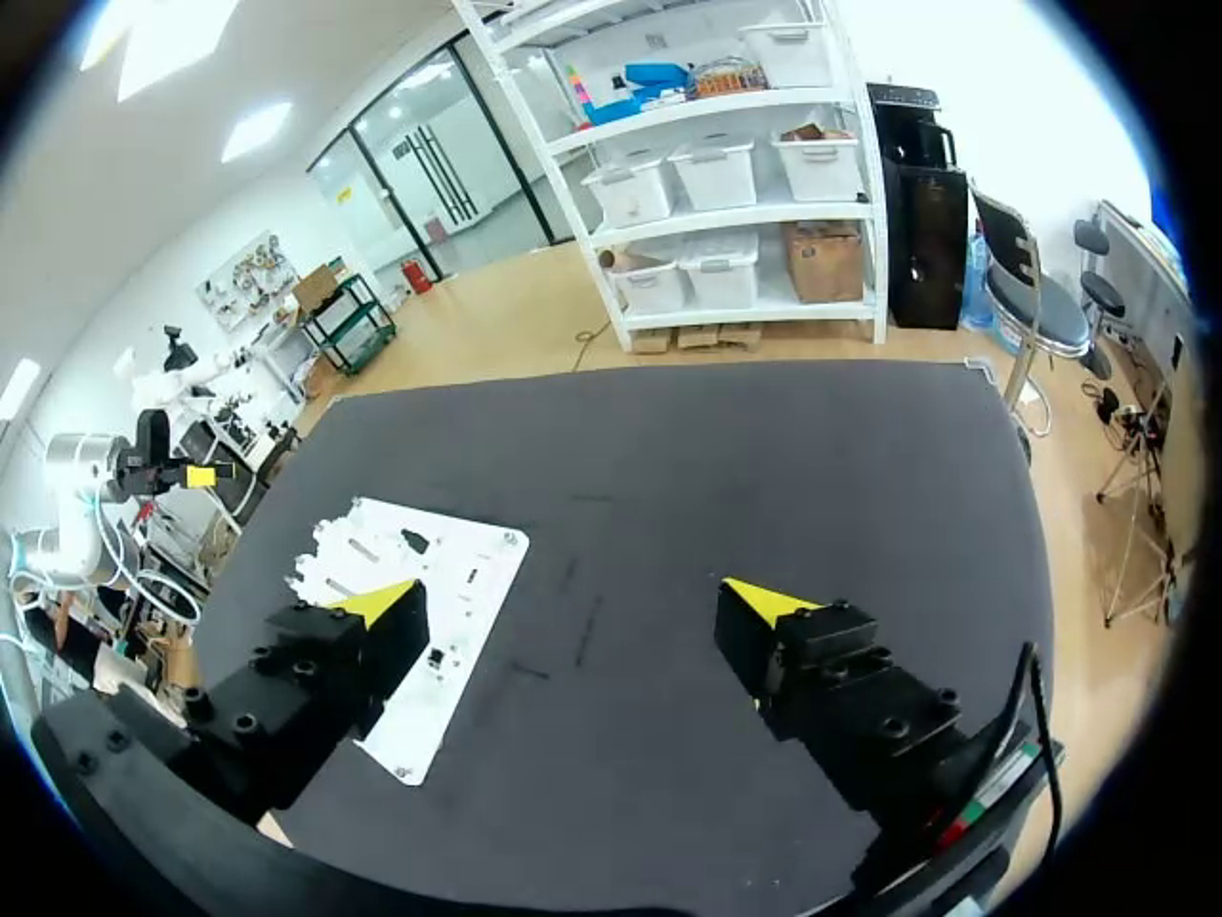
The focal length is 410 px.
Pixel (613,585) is 0.0 centimetres above the table.
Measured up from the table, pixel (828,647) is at 19.8 centimetres.
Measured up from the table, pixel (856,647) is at 19.4 centimetres.
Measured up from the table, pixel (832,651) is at 19.7 centimetres.
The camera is 28.1 centimetres above the table.
